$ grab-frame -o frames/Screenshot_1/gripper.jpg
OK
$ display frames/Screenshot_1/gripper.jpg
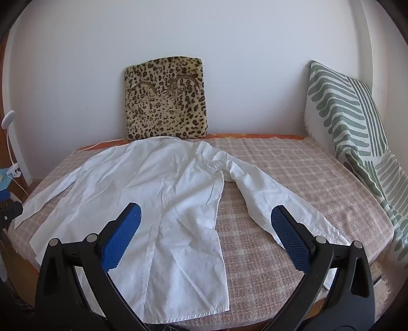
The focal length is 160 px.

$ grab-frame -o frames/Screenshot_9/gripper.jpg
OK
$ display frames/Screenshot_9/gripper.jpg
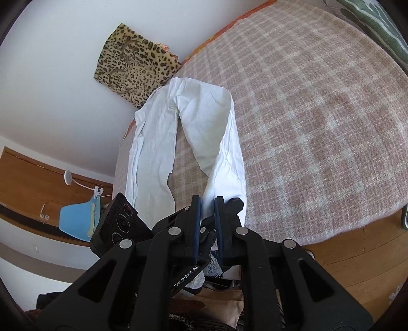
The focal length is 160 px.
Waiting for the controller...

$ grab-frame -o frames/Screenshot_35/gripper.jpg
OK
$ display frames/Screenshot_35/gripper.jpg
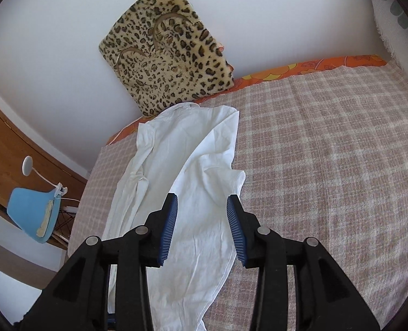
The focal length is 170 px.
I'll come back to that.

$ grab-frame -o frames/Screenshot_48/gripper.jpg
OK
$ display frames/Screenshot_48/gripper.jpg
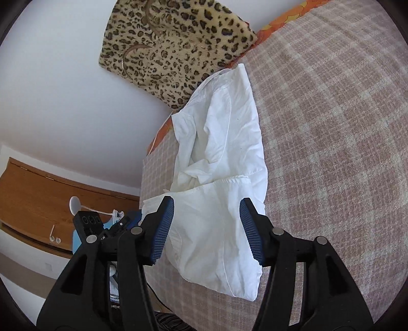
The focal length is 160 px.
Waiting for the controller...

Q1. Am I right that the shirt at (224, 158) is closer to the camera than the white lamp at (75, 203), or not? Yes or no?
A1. yes

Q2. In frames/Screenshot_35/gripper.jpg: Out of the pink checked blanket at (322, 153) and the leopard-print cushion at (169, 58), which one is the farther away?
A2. Farther: the leopard-print cushion

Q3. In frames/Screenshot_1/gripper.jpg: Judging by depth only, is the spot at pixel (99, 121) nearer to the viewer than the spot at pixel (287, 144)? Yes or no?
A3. no

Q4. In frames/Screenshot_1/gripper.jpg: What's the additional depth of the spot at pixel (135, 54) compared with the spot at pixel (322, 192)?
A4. 7.9 in, approximately.

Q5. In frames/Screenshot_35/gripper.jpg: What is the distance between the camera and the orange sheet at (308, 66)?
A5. The camera is 11.8 in from the orange sheet at (308, 66).

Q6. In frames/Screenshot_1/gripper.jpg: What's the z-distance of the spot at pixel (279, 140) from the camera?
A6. It's roughly 23.5 in from the lens.

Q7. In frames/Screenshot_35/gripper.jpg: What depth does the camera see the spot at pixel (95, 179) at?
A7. 24.0 in or so.

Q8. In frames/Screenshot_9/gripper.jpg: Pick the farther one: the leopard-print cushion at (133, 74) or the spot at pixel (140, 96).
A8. Farther: the spot at pixel (140, 96)

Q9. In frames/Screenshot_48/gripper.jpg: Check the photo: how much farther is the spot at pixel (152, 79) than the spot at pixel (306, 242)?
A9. About 13.1 in.

